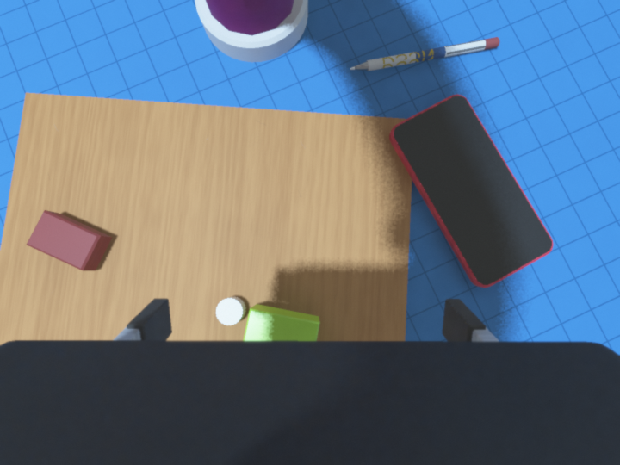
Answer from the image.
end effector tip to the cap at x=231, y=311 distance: 132 mm
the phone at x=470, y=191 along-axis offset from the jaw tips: 143 mm
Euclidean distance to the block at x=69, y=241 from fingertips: 212 mm
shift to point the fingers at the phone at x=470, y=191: 125 mm right; 31 mm up
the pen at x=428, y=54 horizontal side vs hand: right
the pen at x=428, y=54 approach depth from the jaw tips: 184 mm
